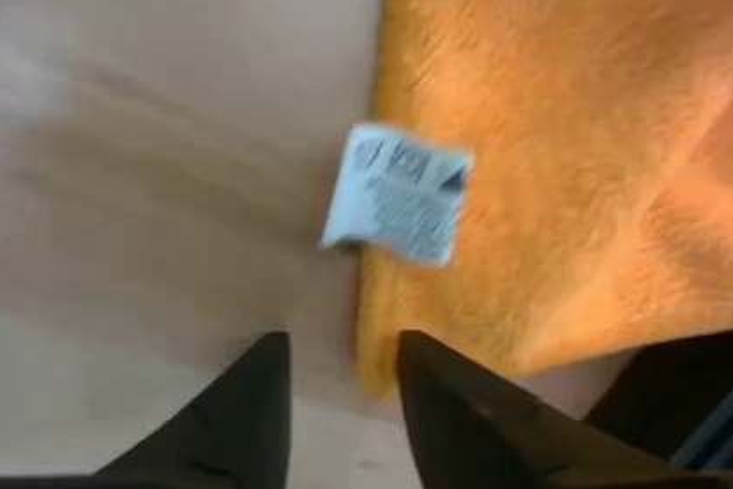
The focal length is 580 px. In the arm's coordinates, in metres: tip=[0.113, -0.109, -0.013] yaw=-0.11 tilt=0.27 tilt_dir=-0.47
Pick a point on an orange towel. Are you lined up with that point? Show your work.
Orange towel: at (643, 69)
Where the gripper would land: (360, 352)
Error right in the image: about 0.045 m
Error up in the image: about 0.050 m
Image right, in the arm's axes = (cos(yaw), sin(yaw)) = (cos(-0.11), sin(-0.11)) = (0.994, -0.110)
Image up, in the arm's axes = (-sin(yaw), cos(yaw)) = (0.110, 0.994)
Move = error right * image right + error up * image up = 0.045 * (0.994, -0.110) + 0.050 * (0.110, 0.994) = (0.050, 0.045) m
Goal = tip + move = (0.113, -0.109) + (0.050, 0.045) = (0.163, -0.064) m
Length of the move = sqrt(0.050^2 + 0.045^2) = 0.067 m
Lined up (within 0.02 m)? 0.067 >= 0.02, so no
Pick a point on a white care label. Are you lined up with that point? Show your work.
White care label: at (403, 177)
Where the gripper would land: (360, 352)
Error right in the image: about 0.003 m
Error up in the image: about 0.037 m
Image right, in the arm's axes = (cos(yaw), sin(yaw)) = (cos(-0.11), sin(-0.11)) = (0.994, -0.110)
Image up, in the arm's axes = (-sin(yaw), cos(yaw)) = (0.110, 0.994)
Move = error right * image right + error up * image up = 0.003 * (0.994, -0.110) + 0.037 * (0.110, 0.994) = (0.007, 0.036) m
Goal = tip + move = (0.113, -0.109) + (0.007, 0.036) = (0.120, -0.073) m
Length of the move = sqrt(0.007^2 + 0.036^2) = 0.037 m
Lined up (within 0.02 m)? 0.037 >= 0.02, so no
